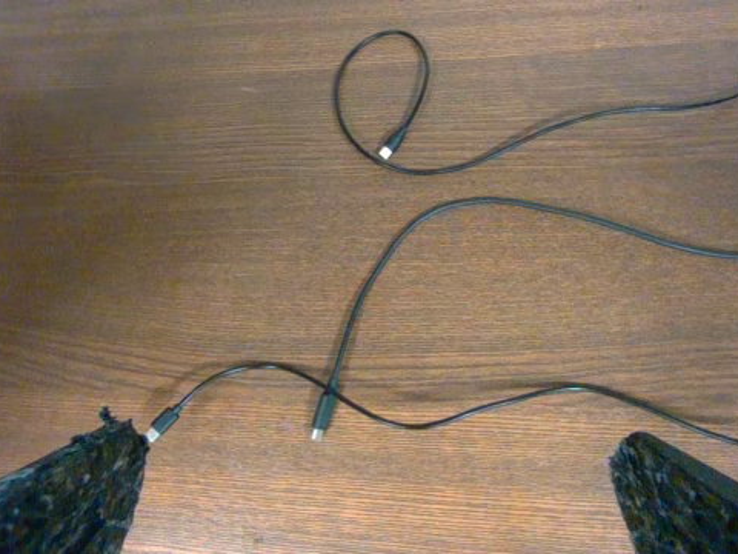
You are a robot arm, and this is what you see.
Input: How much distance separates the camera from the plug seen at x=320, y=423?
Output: 32.9 centimetres
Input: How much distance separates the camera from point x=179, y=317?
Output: 38.0 centimetres
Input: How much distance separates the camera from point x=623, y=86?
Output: 37.1 centimetres
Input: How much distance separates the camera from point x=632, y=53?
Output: 37.9 centimetres
